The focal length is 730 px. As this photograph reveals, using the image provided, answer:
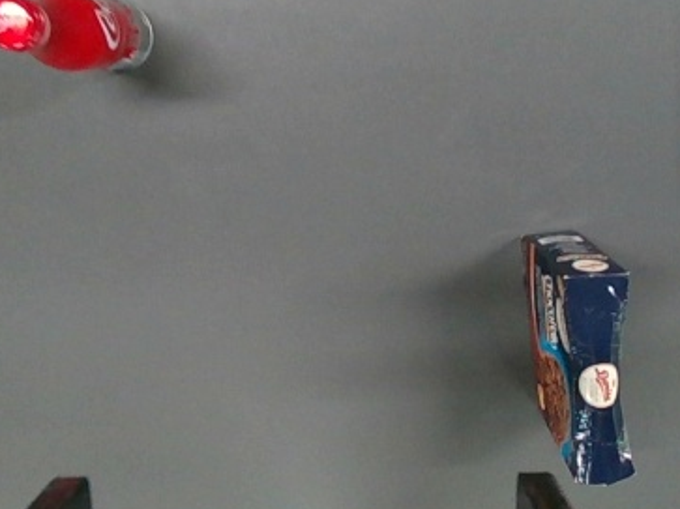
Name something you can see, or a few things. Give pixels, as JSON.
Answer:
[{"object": "cookie box", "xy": [581, 380]}]

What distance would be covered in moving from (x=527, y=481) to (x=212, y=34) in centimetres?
46.9

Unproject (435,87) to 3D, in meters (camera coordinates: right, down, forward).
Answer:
(0.073, -0.128, 0.550)

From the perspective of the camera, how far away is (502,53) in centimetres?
54.1

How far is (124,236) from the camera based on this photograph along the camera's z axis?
1.927 feet

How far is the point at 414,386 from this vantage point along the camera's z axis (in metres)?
0.624

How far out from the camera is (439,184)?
57.2 cm

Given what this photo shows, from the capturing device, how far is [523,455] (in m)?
0.641

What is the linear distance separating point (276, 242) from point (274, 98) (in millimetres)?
115

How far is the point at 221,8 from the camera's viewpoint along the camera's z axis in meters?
0.535

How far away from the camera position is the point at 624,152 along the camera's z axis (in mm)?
560

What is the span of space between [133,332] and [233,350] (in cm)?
8.4

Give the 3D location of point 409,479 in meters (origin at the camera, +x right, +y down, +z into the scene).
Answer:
(0.062, 0.202, 0.651)

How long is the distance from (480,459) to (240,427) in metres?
0.213

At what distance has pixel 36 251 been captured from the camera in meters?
0.591
